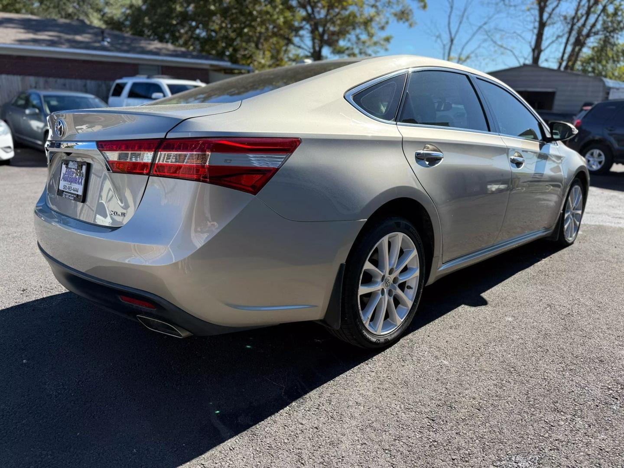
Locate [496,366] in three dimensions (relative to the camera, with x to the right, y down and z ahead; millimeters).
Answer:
(1027, 740, 2832)

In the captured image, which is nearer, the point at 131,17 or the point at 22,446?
the point at 22,446

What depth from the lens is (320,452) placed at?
212 cm

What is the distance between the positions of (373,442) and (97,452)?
1146 millimetres

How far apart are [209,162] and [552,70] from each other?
23515 millimetres

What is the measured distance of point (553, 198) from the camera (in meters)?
4.48

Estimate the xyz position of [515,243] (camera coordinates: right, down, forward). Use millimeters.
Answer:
(1650, 79, 4113)

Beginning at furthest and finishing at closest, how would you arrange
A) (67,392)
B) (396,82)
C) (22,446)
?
(396,82) → (67,392) → (22,446)

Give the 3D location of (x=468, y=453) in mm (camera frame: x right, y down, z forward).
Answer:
(653, 918, 2125)

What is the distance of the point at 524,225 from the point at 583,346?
1298mm

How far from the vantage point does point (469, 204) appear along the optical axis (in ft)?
10.8

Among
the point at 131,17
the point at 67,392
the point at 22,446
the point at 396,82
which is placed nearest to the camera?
the point at 22,446

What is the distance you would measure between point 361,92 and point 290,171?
822 mm

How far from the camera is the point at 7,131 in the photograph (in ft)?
33.1

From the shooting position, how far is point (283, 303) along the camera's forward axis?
2395 mm

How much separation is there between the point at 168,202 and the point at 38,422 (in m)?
1.15

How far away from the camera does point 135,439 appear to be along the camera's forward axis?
216cm

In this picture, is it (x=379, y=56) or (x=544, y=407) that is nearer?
(x=544, y=407)

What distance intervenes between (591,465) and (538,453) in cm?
20

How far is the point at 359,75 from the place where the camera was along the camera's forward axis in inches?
112

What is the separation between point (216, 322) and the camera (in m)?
2.25

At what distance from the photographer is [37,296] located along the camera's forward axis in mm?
3572

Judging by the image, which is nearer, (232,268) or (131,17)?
(232,268)
